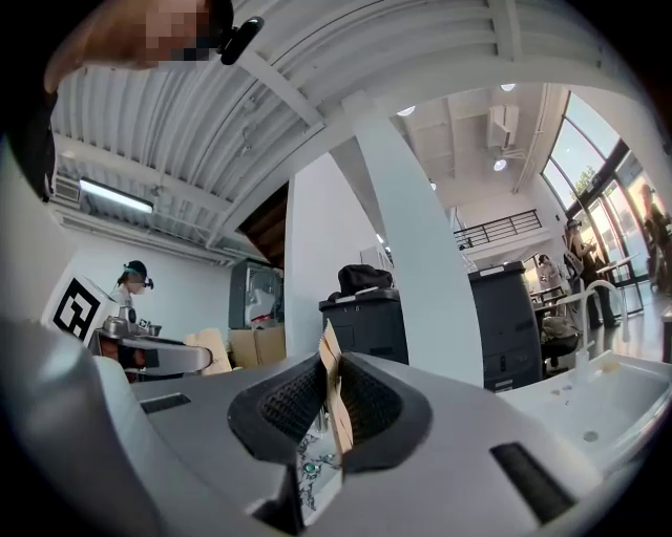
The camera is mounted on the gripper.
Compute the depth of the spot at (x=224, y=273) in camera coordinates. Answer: 298.9 cm
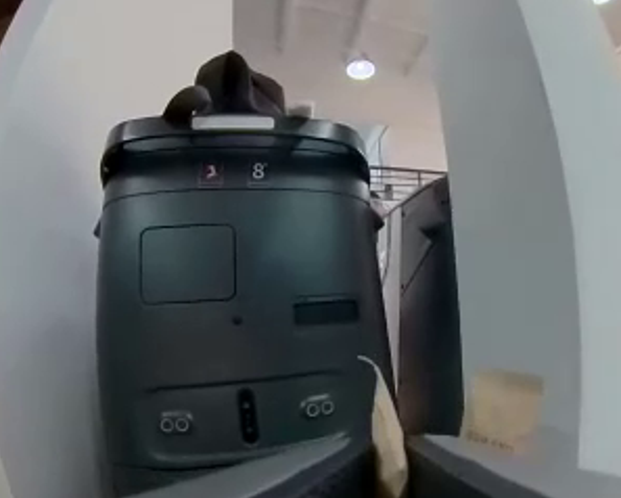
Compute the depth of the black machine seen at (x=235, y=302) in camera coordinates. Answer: 50.5 cm
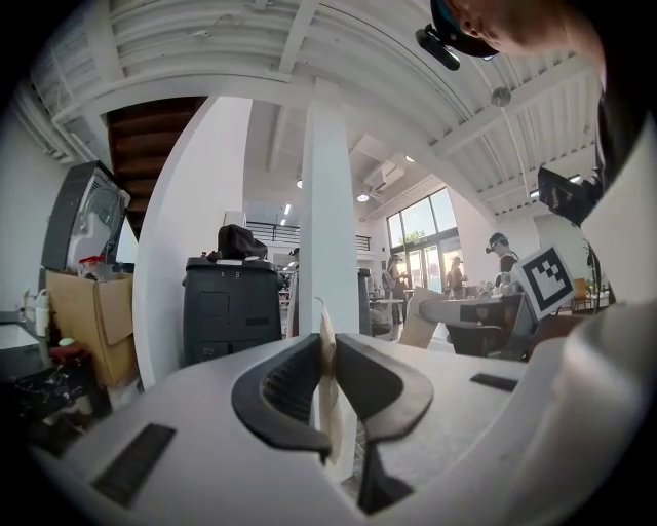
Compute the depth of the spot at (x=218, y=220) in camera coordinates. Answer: 153.2 cm
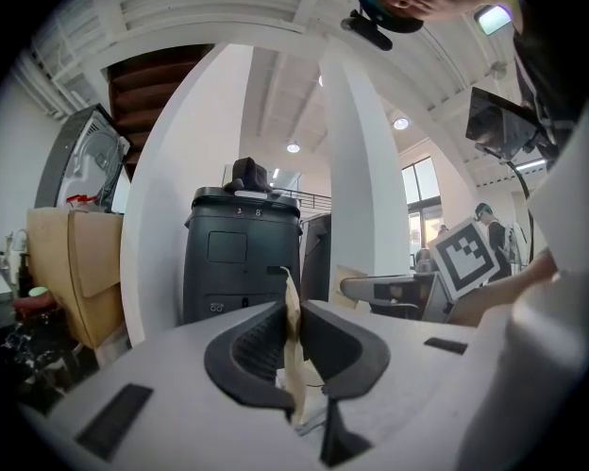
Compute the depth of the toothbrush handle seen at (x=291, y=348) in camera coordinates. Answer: 9.7 cm
